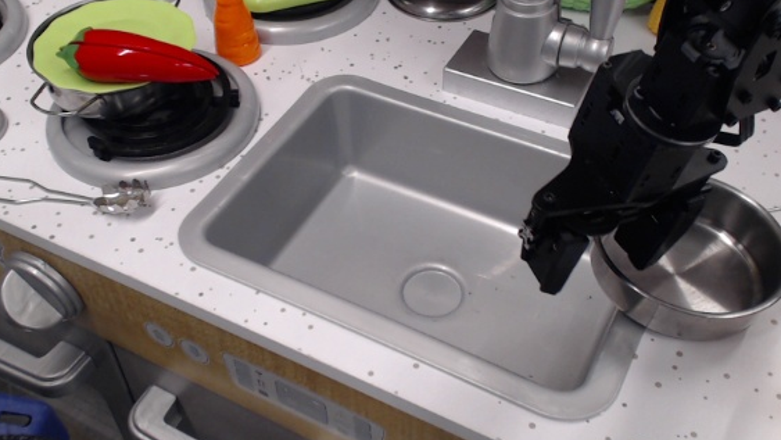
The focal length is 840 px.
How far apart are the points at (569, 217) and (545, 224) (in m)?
0.011
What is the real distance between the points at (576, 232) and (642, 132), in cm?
5.7
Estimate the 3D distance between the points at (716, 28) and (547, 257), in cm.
12.1
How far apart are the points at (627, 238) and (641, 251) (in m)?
0.011
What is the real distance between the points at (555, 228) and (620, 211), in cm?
3.8
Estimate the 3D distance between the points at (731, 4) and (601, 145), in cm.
11.1
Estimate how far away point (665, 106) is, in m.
0.331
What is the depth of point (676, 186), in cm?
37.5
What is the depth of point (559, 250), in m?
0.370
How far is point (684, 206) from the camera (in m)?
0.393
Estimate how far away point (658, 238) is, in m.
0.411
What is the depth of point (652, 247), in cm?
41.7
